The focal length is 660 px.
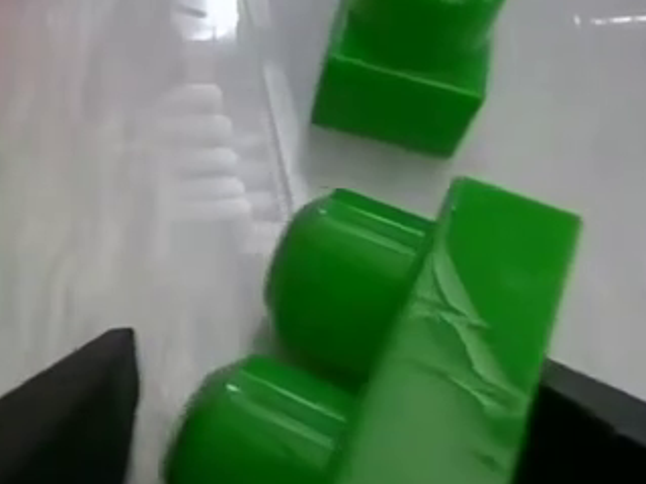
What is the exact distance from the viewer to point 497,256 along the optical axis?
89 millimetres

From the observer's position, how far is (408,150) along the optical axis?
138 millimetres

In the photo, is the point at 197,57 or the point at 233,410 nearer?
the point at 233,410

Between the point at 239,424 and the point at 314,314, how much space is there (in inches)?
0.91

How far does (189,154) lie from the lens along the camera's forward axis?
0.126 m

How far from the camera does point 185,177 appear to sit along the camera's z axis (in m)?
0.123

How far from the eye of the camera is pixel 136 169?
0.401ft

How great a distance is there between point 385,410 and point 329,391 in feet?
0.042

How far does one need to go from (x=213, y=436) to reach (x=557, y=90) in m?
0.115

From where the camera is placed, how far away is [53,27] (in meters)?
0.136

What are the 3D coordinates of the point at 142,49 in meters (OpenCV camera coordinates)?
(-0.039, -0.041, 0.138)

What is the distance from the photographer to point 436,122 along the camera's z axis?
13.2 cm

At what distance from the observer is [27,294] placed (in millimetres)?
105

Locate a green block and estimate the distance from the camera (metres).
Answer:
(401, 401), 0.075 metres

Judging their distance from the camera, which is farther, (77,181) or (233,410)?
(77,181)

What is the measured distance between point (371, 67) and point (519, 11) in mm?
63

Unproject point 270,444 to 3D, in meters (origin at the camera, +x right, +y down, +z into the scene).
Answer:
(-0.006, 0.024, 0.078)
